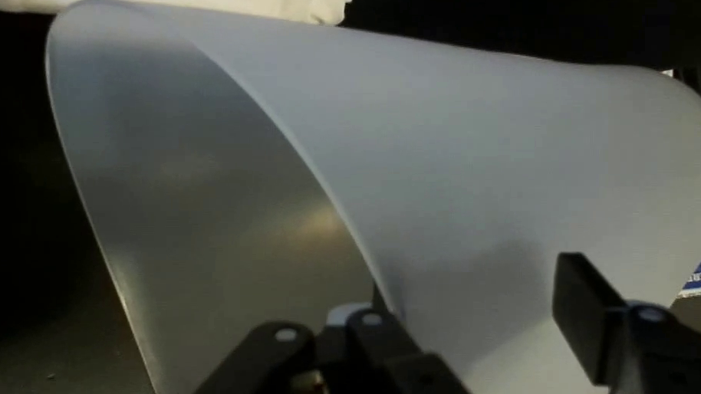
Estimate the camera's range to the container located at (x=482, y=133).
17 centimetres

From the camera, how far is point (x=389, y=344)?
11 centimetres

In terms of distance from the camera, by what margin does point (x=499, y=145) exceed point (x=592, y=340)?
4 centimetres

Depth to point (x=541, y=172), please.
18 centimetres

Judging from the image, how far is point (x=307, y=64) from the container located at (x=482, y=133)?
6 centimetres

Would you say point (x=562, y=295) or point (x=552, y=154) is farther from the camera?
point (x=552, y=154)

